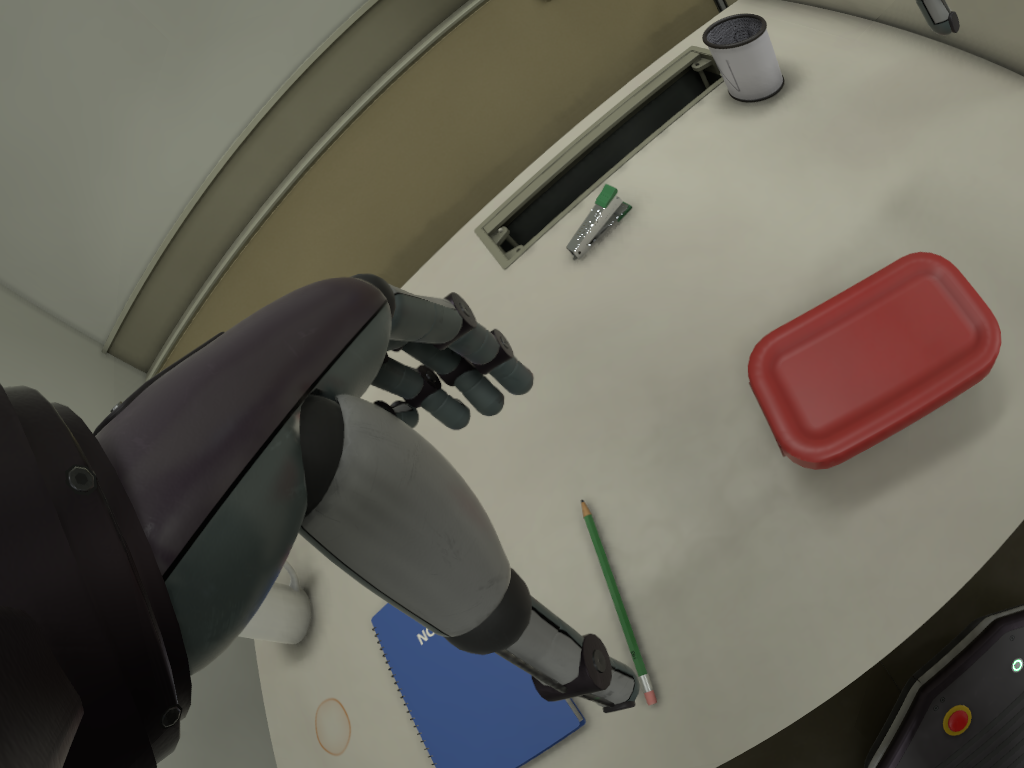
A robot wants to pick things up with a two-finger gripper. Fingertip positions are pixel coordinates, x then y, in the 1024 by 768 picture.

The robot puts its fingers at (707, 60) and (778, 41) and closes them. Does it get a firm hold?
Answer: Yes

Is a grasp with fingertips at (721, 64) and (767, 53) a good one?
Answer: No

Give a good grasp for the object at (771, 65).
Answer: [[707, 60], [777, 40]]

